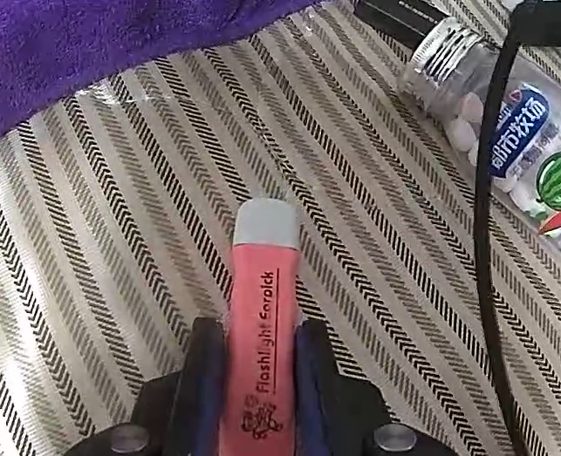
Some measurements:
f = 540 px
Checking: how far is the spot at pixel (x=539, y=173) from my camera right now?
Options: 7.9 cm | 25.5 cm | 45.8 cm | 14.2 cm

14.2 cm

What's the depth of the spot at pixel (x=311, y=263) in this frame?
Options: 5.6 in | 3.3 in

5.6 in

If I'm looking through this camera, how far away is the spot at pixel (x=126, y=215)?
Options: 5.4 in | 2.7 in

5.4 in

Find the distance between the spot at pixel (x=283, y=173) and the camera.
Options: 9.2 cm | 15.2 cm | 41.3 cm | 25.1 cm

15.2 cm

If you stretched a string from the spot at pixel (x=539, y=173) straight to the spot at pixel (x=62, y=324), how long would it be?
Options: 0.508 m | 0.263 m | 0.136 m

0.136 m

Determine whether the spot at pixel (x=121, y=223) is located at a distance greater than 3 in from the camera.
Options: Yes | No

Yes

